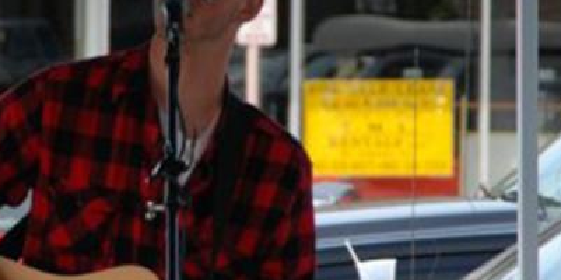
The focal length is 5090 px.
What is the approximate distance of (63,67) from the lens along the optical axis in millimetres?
9240

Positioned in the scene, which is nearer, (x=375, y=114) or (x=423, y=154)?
(x=423, y=154)

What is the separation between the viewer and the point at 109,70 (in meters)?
9.19

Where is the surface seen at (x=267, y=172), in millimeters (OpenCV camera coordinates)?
(-22, 59, 9069)

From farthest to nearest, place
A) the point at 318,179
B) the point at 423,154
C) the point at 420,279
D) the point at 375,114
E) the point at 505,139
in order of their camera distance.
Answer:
the point at 505,139 → the point at 375,114 → the point at 318,179 → the point at 423,154 → the point at 420,279

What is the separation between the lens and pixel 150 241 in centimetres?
911

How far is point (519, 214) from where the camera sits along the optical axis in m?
10.7

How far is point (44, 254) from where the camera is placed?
30.3 feet

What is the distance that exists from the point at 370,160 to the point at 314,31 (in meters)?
16.0

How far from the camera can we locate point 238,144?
9.05 m

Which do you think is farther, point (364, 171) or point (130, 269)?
point (364, 171)

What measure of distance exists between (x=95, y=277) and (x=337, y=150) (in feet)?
71.3

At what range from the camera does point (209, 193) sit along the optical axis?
8.97m

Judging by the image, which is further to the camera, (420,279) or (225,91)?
(420,279)

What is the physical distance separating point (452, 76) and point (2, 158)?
29.4 metres

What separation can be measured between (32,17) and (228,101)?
31320 millimetres

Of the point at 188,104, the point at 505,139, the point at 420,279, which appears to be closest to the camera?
the point at 188,104

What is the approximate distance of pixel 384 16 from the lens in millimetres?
39779

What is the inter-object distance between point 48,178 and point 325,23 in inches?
1233

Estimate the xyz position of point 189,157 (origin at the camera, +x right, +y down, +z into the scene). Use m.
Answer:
(-0.16, 0.03, 8.93)

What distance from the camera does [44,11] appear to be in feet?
133

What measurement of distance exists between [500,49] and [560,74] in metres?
0.53

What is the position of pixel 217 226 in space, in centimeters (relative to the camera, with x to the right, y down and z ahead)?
(-11, 15, 897)
